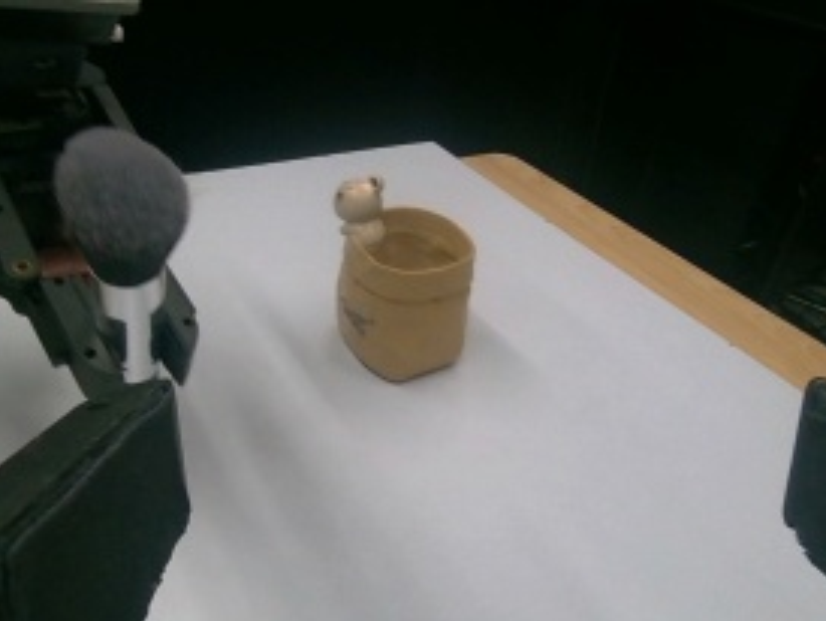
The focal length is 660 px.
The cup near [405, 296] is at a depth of 34.9cm.
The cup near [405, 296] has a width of 7.7cm.
